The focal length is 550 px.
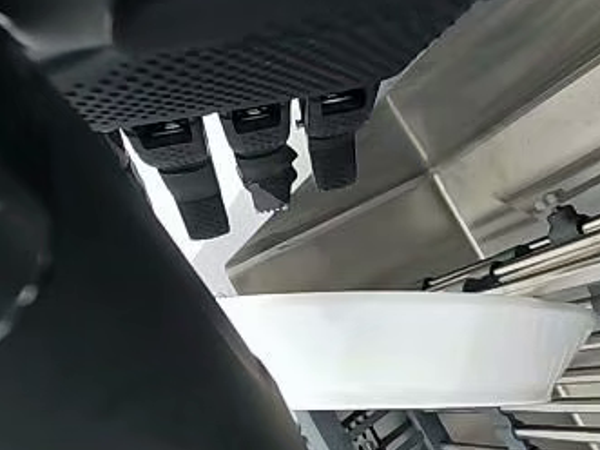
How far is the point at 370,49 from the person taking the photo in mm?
71

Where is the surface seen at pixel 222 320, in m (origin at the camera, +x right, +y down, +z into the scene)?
(-0.008, 0.010, 0.058)

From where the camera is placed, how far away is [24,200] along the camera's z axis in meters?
0.04

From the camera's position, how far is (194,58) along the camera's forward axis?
0.07 m

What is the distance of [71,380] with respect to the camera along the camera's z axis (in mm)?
45

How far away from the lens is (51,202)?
0.142 feet

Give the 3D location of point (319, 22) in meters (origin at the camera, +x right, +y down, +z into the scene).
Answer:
(0.002, -0.023, 0.063)

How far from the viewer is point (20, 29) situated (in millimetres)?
53

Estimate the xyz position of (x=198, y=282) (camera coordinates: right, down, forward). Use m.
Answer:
(-0.010, 0.006, 0.057)

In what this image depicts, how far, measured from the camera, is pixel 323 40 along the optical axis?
67 millimetres

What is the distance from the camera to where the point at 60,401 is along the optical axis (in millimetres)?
45

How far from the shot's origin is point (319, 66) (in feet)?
0.24

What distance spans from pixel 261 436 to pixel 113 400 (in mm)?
18
